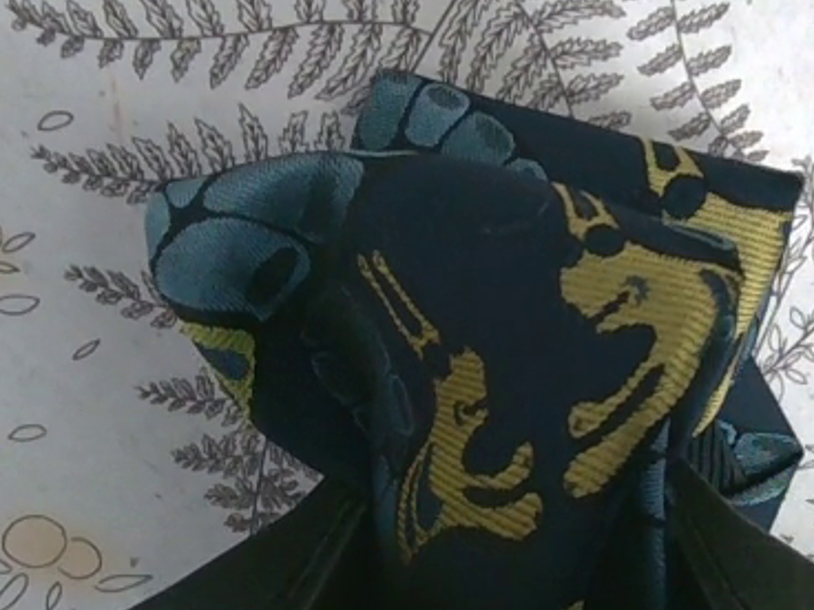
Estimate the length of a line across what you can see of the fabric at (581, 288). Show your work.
True size: about 6.3 cm
Opposite edges: (336, 478), (742, 164)
Size in pixels = sqrt((742 - 336)^2 + (478 - 164)^2) = 513 px
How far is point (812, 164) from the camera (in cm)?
13.9
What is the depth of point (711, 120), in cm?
13.6
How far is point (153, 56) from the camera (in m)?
0.129
